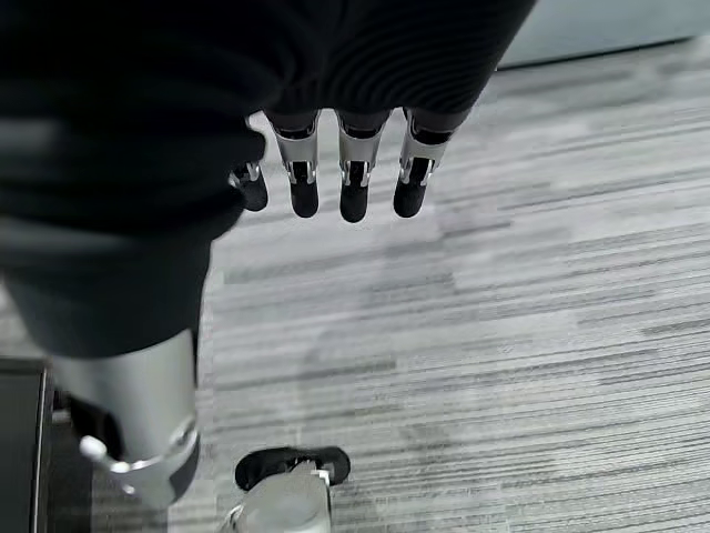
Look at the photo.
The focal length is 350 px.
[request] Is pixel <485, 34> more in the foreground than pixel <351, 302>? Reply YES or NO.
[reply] YES
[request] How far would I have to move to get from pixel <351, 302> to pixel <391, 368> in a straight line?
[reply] 0.136 m
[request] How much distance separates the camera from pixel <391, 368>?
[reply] 0.602 m
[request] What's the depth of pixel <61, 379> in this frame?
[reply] 0.062 m
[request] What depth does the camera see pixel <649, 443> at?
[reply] 0.534 m
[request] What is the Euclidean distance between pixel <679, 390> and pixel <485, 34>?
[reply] 0.734 m
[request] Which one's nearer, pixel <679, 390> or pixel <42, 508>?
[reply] pixel <42, 508>
